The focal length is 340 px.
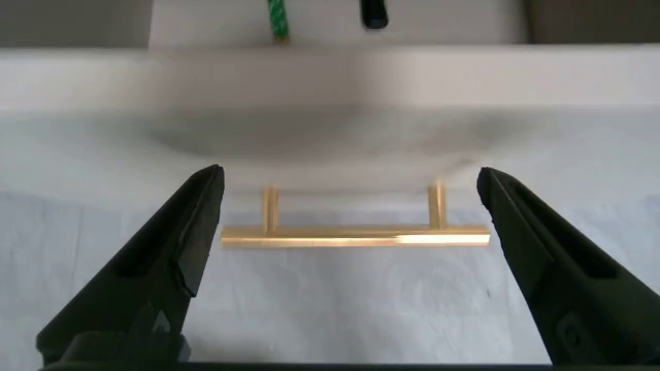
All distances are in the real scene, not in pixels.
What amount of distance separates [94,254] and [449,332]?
27.38 inches

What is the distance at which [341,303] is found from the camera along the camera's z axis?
0.63 metres

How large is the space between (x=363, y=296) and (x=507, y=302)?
0.877 feet

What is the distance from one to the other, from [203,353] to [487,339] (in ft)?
1.68

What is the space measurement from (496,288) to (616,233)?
0.26m

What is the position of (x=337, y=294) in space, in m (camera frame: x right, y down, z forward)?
(0.015, 0.203, 0.630)

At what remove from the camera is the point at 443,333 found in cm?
60.5

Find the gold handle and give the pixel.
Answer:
(354, 239)

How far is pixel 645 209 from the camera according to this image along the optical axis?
0.65 meters

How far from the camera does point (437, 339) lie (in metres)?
0.60

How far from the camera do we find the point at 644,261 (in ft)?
2.05

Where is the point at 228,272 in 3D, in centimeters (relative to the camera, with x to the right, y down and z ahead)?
(-19.4, 16.6, 64.4)

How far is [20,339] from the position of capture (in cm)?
63.1

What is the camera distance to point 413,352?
0.60m

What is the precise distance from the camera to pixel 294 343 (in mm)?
613
